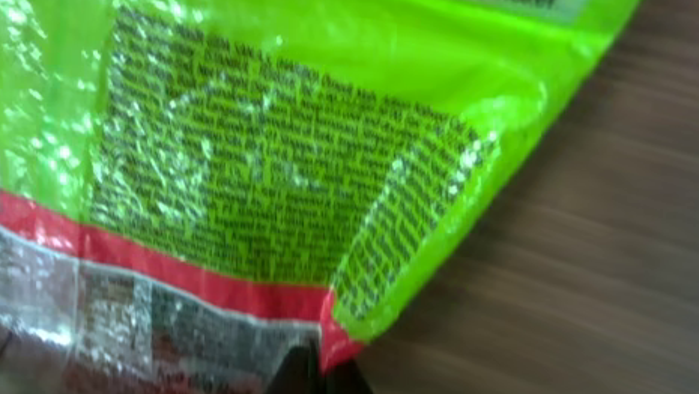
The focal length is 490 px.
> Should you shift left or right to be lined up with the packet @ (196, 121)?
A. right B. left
B.
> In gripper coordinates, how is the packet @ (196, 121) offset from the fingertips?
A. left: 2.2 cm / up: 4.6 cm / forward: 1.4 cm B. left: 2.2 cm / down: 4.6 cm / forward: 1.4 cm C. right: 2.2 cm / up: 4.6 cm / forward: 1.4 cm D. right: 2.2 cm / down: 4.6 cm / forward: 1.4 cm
A.
